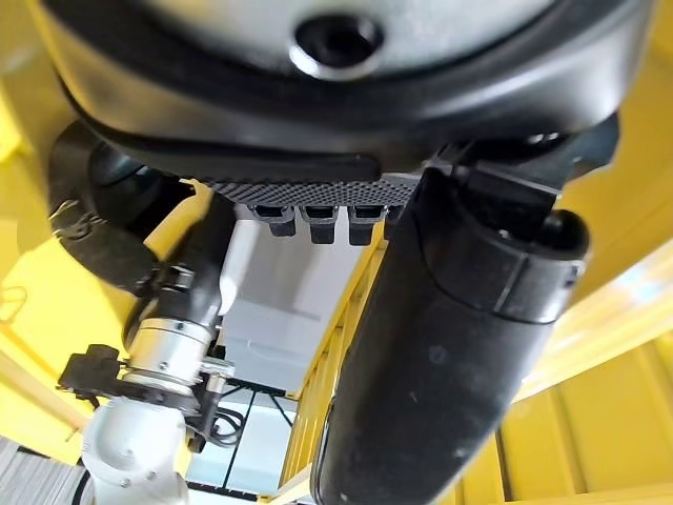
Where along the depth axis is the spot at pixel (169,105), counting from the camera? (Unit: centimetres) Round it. 5 cm.
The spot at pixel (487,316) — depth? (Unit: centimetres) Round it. 6 cm.
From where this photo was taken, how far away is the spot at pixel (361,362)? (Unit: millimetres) 77 mm.
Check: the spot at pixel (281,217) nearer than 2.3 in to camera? Nope.
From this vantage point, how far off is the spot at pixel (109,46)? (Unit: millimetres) 44 mm.
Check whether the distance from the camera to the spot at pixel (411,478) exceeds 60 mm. Yep.
